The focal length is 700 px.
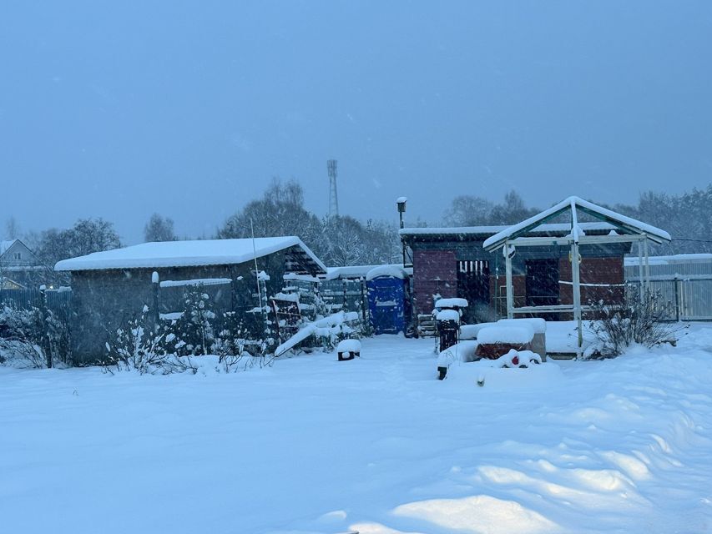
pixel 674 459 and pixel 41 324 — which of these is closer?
pixel 674 459

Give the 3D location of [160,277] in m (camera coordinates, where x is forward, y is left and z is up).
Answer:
(15.32, 4.25, -0.23)

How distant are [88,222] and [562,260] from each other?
1476 inches

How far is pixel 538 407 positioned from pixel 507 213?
66.6m

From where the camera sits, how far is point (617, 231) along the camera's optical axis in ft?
55.2

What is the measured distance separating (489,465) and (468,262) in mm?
17750

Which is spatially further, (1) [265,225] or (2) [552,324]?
(1) [265,225]

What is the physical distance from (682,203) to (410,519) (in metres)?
76.2

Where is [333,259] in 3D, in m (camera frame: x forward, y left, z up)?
(48.70, 1.56, 0.49)

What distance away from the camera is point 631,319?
497 inches

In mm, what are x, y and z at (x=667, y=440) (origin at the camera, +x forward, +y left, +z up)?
(6185, -2745, -1535)

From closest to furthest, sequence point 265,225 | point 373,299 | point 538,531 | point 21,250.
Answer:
point 538,531 < point 373,299 < point 265,225 < point 21,250

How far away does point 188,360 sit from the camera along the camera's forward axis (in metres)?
12.1

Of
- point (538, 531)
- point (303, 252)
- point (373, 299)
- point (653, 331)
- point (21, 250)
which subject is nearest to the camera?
point (538, 531)

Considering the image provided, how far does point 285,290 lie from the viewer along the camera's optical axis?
1737 centimetres

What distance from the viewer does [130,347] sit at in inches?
571

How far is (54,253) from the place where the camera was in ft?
165

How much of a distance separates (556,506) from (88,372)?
1125cm

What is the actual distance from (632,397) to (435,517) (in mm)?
4811

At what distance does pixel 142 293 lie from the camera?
606 inches

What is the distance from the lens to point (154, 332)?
578 inches

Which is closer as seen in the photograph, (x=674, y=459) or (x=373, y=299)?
(x=674, y=459)

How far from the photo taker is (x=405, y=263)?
24.2m
